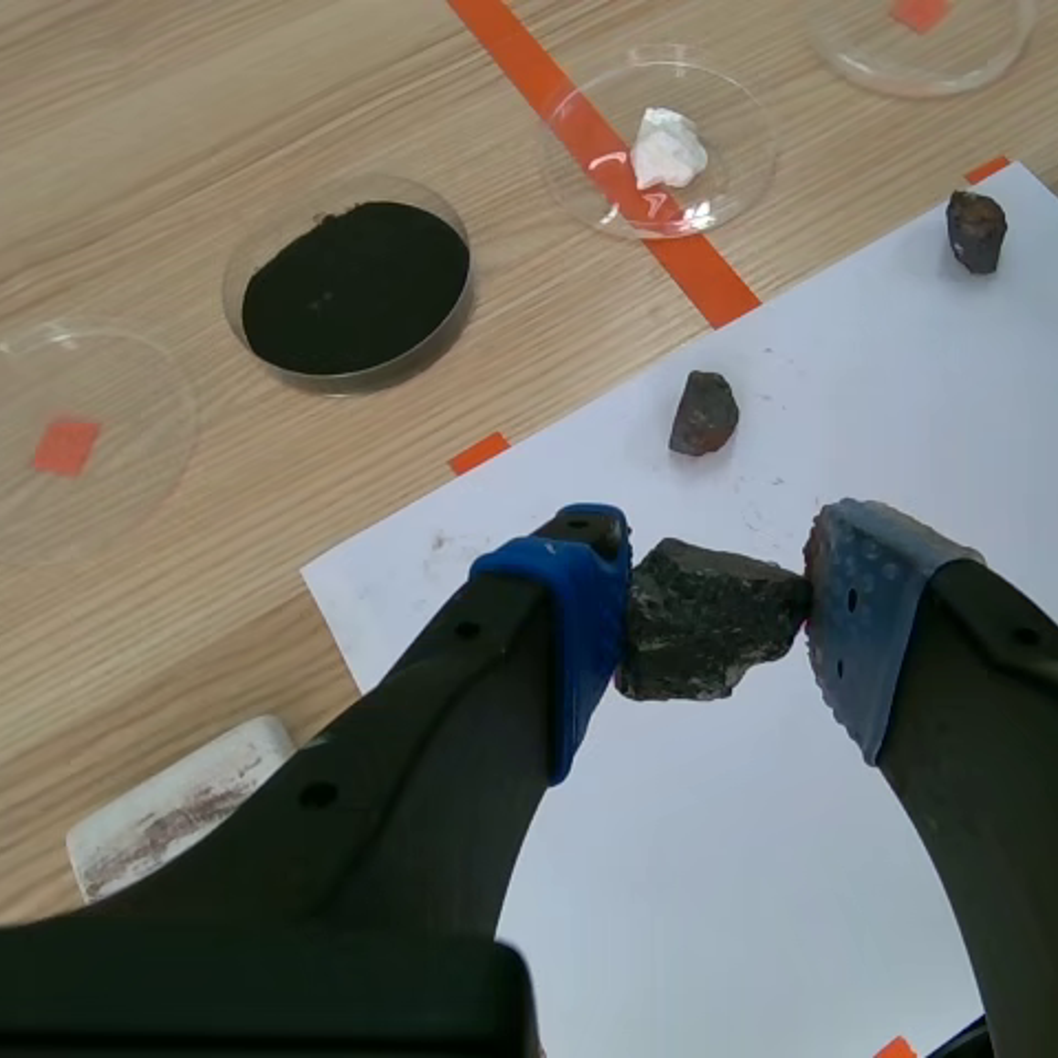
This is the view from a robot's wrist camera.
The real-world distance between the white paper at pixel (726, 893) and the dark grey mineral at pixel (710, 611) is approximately 12.8cm.
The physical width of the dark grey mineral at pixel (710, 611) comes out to 2.7cm.
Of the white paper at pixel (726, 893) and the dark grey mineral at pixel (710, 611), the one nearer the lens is the dark grey mineral.
